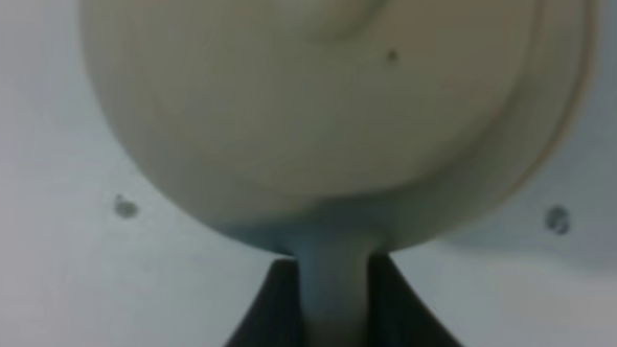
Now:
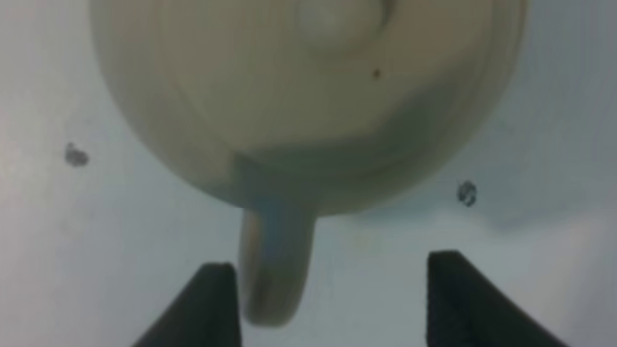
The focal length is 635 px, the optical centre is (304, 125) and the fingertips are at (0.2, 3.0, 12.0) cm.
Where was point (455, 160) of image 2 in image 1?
[538, 182]
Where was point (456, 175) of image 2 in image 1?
[543, 198]
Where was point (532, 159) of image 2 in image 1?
out of view
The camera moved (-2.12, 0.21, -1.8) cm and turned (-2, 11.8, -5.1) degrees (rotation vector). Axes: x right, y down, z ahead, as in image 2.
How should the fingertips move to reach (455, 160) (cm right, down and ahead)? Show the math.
Same point in image 1: (538, 182)
Lens distortion: small
With the camera's turn undone = (538, 182) rotated by (2, -11.8, 5.1) degrees = (393, 171)
Shift in x = 393 - 455 = -62 px
Pixels from centre = 393 - 304 = 89 px
Depth = (focal length × move right - pixels from centre × move ahead) / shift = (635 × (-2.12) - 89 × (-1.8)) / (-62) = (-1346.2 - (-160.2)) / (-62) = -1186 / (-62) = 19.1 cm
Right of the camera = (x - centre x) × depth / focal length = (455 - 304) × 19.1 / 635 = 4.5 cm
Down from the camera = (y - centre y) × depth / focal length = (160 - 125) × 19.1 / 635 = 1.1 cm
From the fingertips = (right, down, depth) - fingertips = (4.5, 1.1, 19.1) - (0.2, 3.0, 12.0) = (4.3, -1.9, 7.1) cm
Is that point where the fingertips would close? no
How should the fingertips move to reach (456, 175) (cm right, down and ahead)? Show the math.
Same point in image 1: (543, 198)
Lens distortion: small
With the camera's turn undone = (543, 198) rotated by (2, -11.8, 5.1) degrees = (396, 187)
Shift in x = 396 - 456 = -60 px
Pixels from centre = 396 - 304 = 92 px
Depth = (focal length × move right - pixels from centre × move ahead) / shift = (635 × (-2.12) - 92 × (-1.8)) / (-60) = (-1346.2 - (-165.6)) / (-60) = -1180.6 / (-60) = 19.7 cm
Right of the camera = (x - centre x) × depth / focal length = (456 - 304) × 19.7 / 635 = 4.7 cm
Down from the camera = (y - centre y) × depth / focal length = (175 - 125) × 19.7 / 635 = 1.6 cm
From the fingertips = (right, down, depth) - fingertips = (4.7, 1.6, 19.7) - (0.2, 3.0, 12.0) = (4.5, -1.4, 7.7) cm
Is that point where the fingertips would close? no
